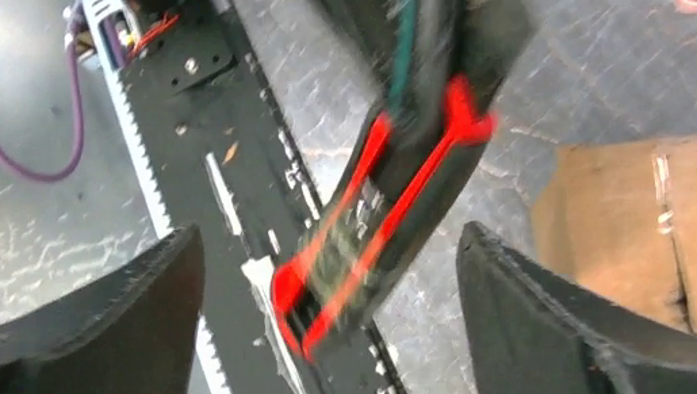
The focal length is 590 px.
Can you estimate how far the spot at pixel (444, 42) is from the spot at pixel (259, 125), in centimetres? 35 cm.
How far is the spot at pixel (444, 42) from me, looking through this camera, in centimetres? 13 cm.
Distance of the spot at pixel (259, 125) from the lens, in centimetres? 47 cm.
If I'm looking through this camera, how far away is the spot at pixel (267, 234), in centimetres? 45 cm.
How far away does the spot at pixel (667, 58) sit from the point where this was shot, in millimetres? 398 mm.
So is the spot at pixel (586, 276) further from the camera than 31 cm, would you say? No.
